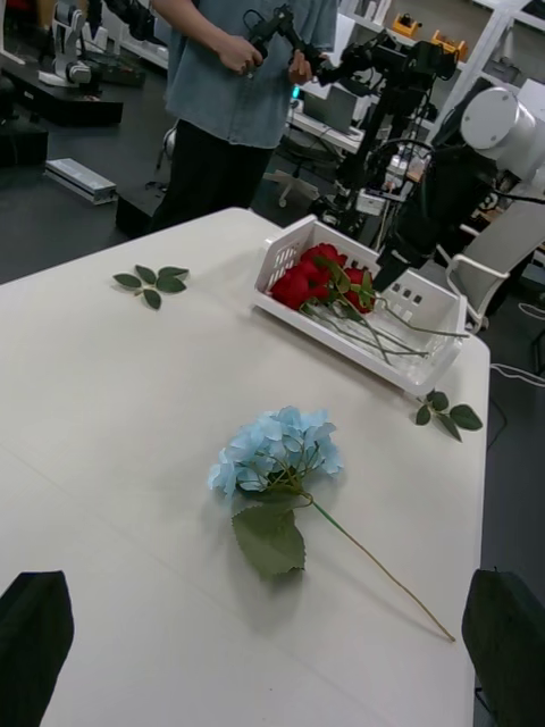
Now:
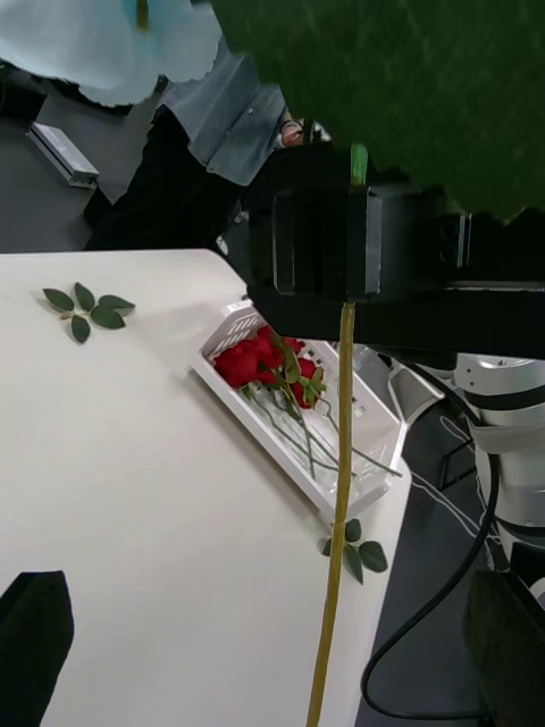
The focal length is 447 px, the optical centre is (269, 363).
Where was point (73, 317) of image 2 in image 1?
[143, 291]
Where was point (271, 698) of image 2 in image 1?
[400, 530]
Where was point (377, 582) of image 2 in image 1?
[475, 438]
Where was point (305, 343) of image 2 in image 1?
[347, 255]
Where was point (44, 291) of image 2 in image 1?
[114, 277]
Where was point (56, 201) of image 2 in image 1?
[89, 223]
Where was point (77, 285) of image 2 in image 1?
[137, 267]
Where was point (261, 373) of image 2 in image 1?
[314, 288]
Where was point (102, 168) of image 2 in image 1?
[117, 179]
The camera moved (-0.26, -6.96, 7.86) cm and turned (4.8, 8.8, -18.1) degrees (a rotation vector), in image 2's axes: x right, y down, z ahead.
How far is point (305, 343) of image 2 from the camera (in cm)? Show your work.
In image 1: (347, 255)
Lens distortion: small
Corrected for the turn = (347, 255) rotated by (-4.8, -8.8, 18.1) degrees = (301, 313)
Parallax in y = 313 - 343 = -30 px
Pixels from centre = 313 - 363 = -50 px
Depth = (focal length * move down - pixels from centre * move ahead) / parallax = (447 * (-6.96) - (-50) * 7.86) / (-30) = (-3111.12 - (-393)) / (-30) = -2718.12 / (-30) = 90.6 cm
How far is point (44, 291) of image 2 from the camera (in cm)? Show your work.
In image 1: (114, 277)
Lens distortion: small
Corrected for the turn = (114, 277) rotated by (-4.8, -8.8, 18.1) degrees = (68, 254)
Parallax in y = 254 - 291 = -37 px
Pixels from centre = 254 - 363 = -109 px
Depth = (focal length * move down - pixels from centre * move ahead) / parallax = (447 * (-6.96) - (-109) * 7.86) / (-37) = (-3111.12 - (-856.74)) / (-37) = -2254.38 / (-37) = 60.9 cm
